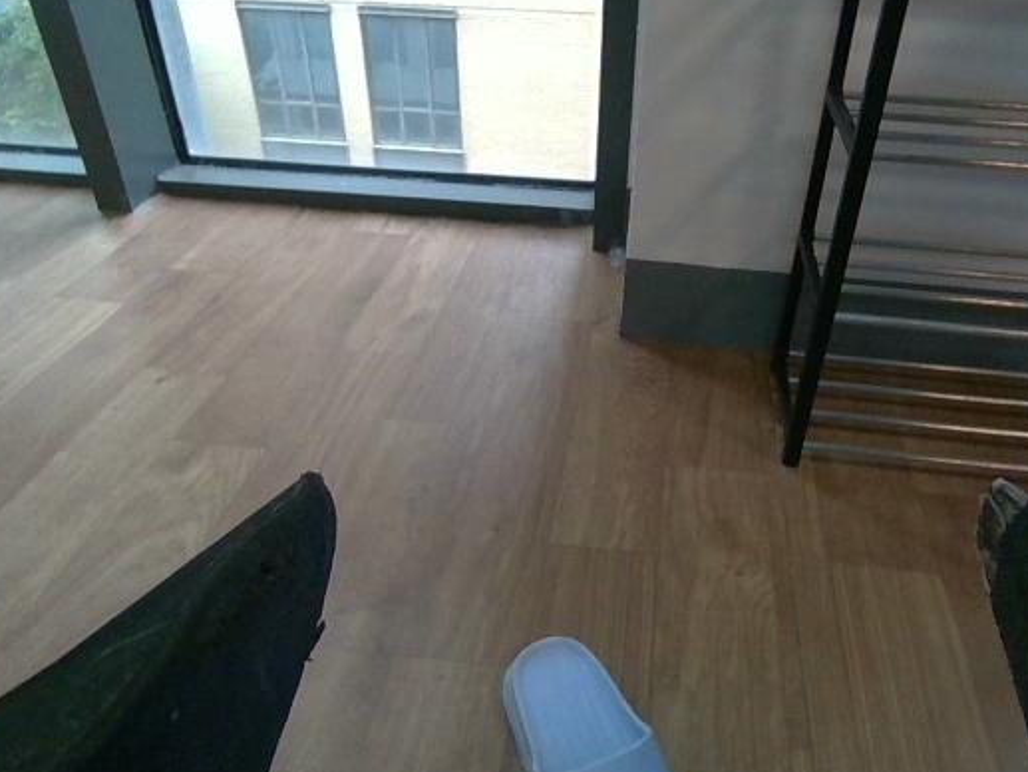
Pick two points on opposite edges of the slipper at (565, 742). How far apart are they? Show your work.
True span ≈ 9.0 cm
Edge pixels: (524, 762), (631, 711)
Span in pixels = √((631 − 524)² + (762 − 711)²) = 119 px
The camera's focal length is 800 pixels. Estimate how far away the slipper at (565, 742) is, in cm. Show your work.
Depth = focal length × true span ÷ span in pixels = 800 × 9.0 ÷ 119 = 60.5 cm
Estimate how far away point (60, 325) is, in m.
1.105
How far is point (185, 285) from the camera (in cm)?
120.8
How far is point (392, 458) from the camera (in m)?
0.866
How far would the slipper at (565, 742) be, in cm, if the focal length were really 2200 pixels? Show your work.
Depth = focal length × true span ÷ span in pixels = 2200 × 9.0 ÷ 119 = 166.4 cm
